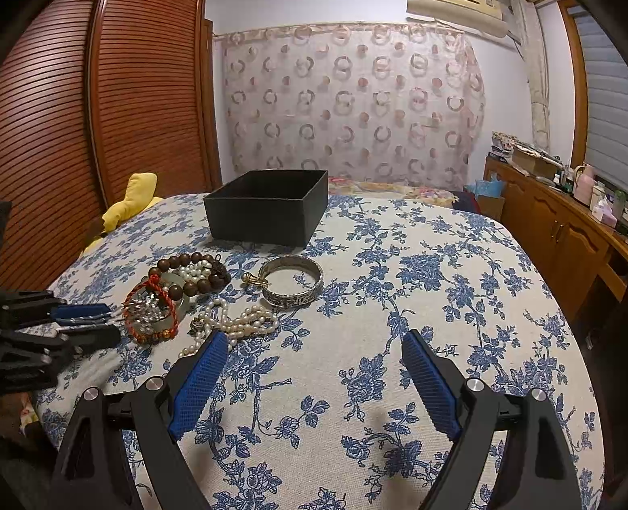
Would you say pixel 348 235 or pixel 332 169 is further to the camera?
pixel 332 169

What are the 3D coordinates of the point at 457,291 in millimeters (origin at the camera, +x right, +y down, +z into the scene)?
(136, 33, 207)

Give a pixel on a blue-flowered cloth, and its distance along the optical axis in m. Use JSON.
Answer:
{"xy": [436, 318], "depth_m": 0.182}

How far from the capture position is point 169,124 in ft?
3.12

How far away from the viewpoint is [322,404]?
130 millimetres

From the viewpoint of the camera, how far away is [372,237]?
295mm

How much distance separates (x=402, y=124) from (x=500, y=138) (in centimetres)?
88.6

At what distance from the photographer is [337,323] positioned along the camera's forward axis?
185mm

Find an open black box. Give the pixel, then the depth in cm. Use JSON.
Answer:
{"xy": [268, 208], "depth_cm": 26.2}

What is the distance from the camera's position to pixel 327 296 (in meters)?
0.21

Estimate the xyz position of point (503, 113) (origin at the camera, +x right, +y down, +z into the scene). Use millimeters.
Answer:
(1643, -1271, 1435)

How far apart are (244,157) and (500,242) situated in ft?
7.68

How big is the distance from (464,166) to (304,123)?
143.6cm

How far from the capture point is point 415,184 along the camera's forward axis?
6.609ft

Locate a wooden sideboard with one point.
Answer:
[557, 236]

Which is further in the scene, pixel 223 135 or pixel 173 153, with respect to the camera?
pixel 223 135

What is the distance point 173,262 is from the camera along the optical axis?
226 millimetres

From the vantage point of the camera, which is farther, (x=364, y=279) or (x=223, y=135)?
(x=223, y=135)

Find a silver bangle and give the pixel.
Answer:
(292, 279)

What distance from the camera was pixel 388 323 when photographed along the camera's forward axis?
182 mm
